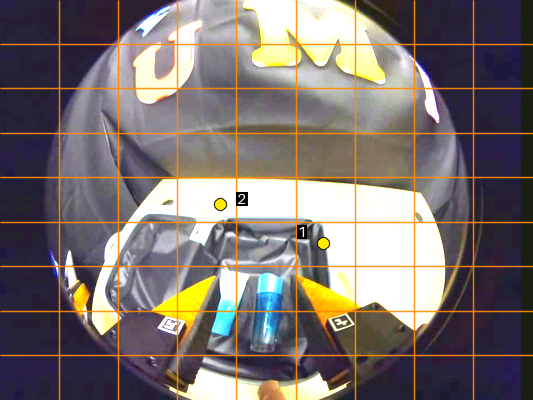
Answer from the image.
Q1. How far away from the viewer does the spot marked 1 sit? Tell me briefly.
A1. Looking through the camera, the spot marked 1 is about 0.256 m away.

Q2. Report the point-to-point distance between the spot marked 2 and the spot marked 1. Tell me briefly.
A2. The distance separating the spot marked 2 and the spot marked 1 is roughly 0.290 m.

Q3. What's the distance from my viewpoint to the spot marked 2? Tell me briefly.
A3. In this image, the depth of the spot marked 2 is roughly 0.445 m.

